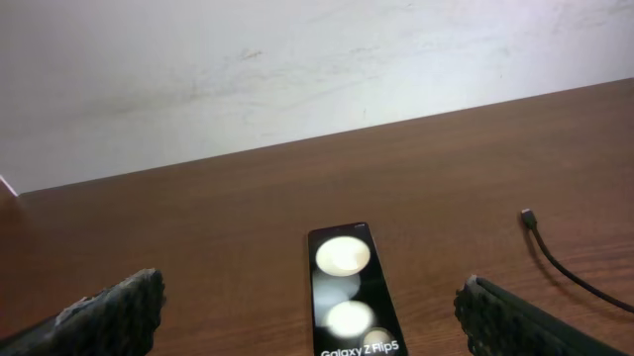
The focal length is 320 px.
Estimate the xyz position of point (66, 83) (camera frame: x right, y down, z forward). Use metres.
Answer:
(-0.424, -0.162, 0.539)

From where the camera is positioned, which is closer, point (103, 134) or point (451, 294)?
point (451, 294)

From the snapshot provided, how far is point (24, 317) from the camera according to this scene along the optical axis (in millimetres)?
344

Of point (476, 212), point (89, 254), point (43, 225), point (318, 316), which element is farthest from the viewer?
point (43, 225)

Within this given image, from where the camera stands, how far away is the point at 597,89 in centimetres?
60.2

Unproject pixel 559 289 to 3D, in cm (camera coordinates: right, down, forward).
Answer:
(20.3, 9.3, 26.8)

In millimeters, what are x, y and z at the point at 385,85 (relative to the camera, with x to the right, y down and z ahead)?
(125, -172, 591)

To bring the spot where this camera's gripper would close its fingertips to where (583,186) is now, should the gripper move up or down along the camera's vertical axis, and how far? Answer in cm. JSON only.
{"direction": "up", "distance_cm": 2.5}

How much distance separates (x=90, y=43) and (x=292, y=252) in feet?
1.567

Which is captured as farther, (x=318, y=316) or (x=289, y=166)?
(x=289, y=166)

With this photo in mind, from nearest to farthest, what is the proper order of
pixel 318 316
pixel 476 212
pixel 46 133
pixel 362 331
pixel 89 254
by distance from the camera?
pixel 362 331
pixel 318 316
pixel 476 212
pixel 89 254
pixel 46 133

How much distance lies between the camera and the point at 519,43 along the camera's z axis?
0.573 meters

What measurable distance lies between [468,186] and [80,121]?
651mm

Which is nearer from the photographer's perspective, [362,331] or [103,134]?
[362,331]

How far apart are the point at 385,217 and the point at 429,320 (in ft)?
0.470

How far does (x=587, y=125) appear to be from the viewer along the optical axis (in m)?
0.496

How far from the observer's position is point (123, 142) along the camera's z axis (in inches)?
23.64

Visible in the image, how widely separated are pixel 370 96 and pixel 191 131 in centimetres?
34.1

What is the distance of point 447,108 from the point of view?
62.4 centimetres

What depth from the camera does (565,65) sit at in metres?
0.602

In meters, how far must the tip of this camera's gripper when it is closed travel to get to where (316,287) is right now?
0.223

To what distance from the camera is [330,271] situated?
1.053ft

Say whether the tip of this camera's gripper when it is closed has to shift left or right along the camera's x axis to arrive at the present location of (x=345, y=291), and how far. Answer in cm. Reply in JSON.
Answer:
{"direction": "right", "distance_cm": 2.6}

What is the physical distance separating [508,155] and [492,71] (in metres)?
0.221

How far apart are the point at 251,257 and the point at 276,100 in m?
0.321

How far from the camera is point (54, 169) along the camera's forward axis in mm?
615

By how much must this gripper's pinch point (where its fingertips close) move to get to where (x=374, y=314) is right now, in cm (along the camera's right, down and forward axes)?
(4.9, 8.1, 17.5)
